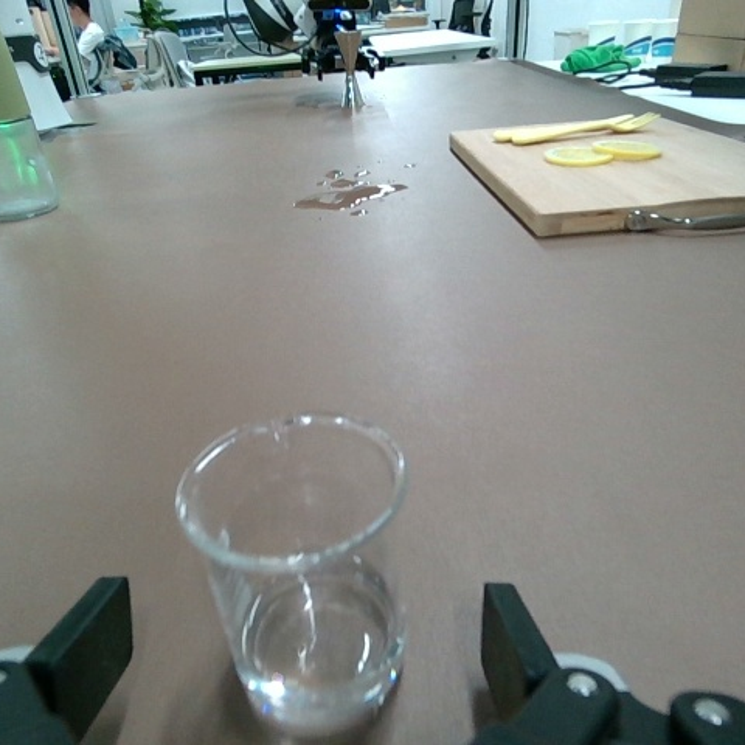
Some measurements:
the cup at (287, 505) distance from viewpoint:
0.189 m
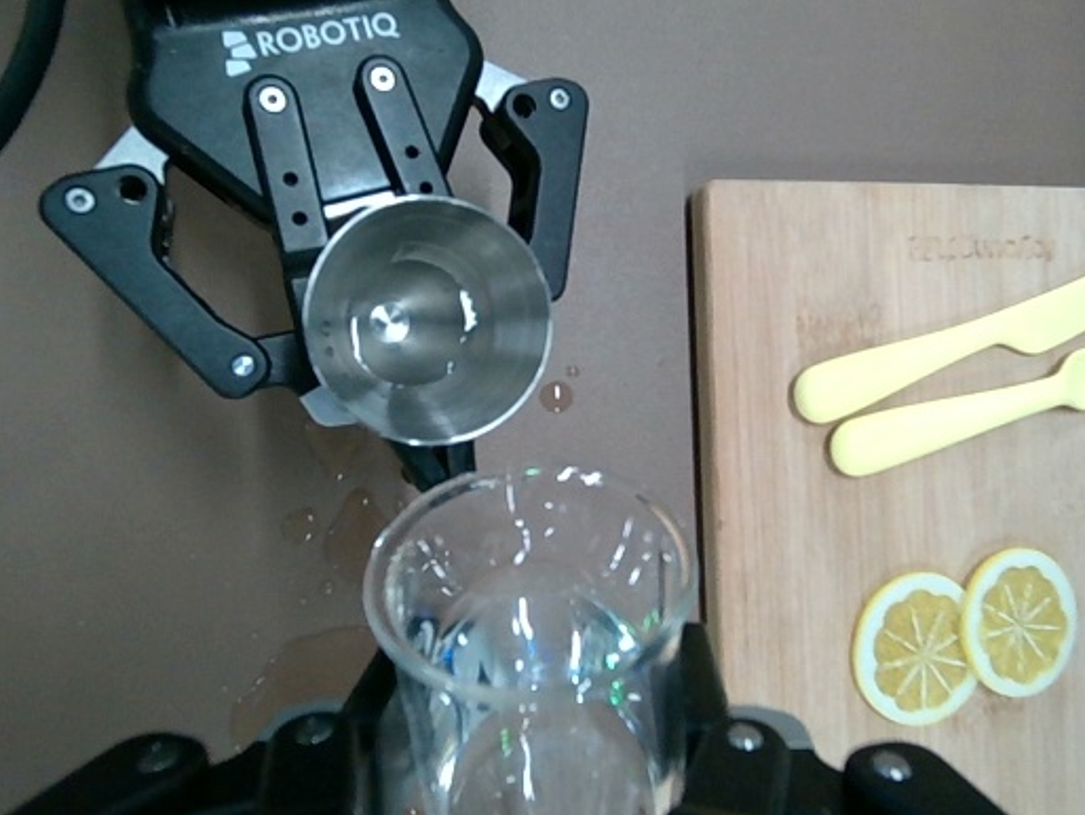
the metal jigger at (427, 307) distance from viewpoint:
0.168 m
